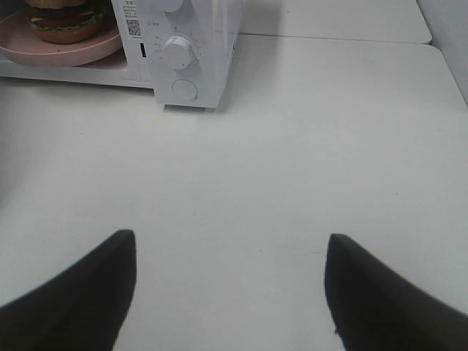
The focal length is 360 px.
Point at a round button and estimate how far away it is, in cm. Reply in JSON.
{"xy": [184, 89], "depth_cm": 48.8}
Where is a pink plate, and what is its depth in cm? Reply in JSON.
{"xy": [20, 45], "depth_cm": 51.0}
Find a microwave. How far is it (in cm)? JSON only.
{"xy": [178, 44], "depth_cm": 42.6}
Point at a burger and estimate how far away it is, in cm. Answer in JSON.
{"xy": [59, 21], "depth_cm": 46.9}
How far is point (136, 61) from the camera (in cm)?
46.8
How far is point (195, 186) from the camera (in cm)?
44.4
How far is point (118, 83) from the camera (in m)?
0.51
